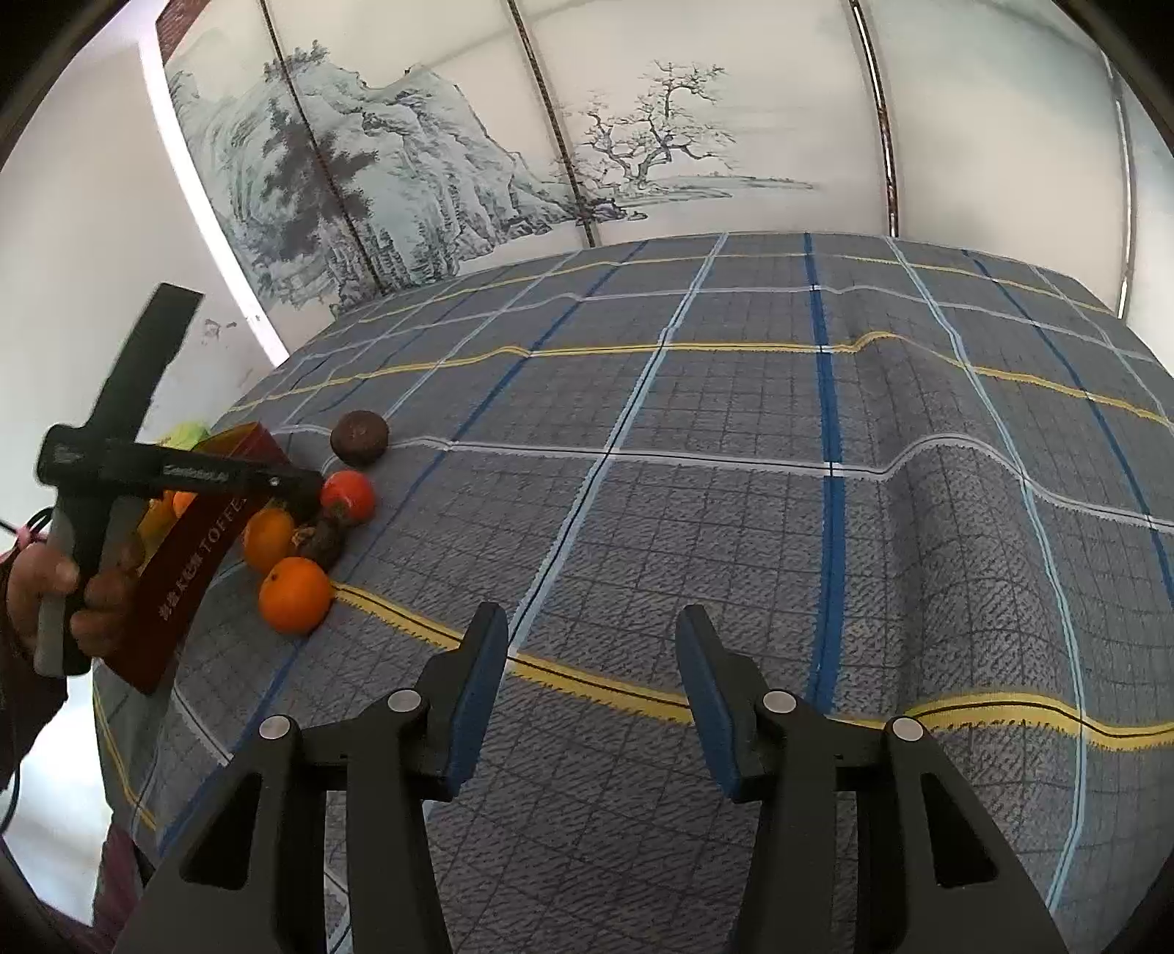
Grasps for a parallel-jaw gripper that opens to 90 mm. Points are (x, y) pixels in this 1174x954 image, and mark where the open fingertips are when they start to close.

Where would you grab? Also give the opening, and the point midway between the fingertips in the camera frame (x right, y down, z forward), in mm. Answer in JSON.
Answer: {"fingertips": [[264, 652], [349, 564]], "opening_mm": 66, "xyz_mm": [-138, 54, 185]}

